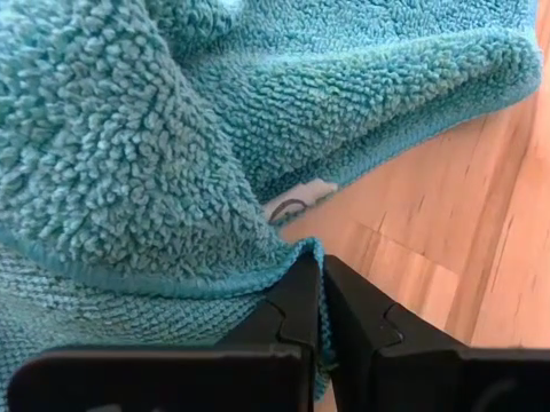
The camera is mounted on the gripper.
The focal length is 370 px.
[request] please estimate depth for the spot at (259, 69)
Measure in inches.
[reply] 4.2 in
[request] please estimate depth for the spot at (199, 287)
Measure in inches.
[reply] 3.7 in
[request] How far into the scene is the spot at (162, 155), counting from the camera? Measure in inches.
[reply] 3.3 in
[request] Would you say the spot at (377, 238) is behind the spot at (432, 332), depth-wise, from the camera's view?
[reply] yes
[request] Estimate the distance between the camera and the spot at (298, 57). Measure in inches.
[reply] 4.3 in
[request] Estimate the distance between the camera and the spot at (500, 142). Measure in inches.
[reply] 5.1 in
